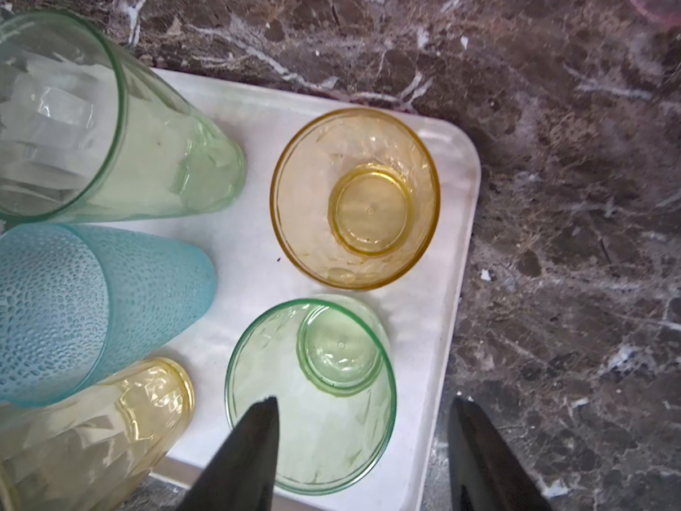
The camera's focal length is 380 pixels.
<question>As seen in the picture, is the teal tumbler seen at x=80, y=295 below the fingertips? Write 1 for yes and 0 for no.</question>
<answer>0</answer>
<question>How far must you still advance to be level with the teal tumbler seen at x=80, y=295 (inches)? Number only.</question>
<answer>2.9</answer>
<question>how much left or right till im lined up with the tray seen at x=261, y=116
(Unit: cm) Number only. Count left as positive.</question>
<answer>7.7</answer>
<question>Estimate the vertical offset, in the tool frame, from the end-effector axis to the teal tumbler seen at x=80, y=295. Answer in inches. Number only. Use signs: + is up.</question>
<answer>-0.9</answer>
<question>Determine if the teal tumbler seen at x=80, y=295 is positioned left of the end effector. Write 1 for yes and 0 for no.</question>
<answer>1</answer>
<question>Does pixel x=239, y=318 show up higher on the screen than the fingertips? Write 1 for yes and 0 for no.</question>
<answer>1</answer>
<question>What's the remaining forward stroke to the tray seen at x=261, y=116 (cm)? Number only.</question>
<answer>22.2</answer>
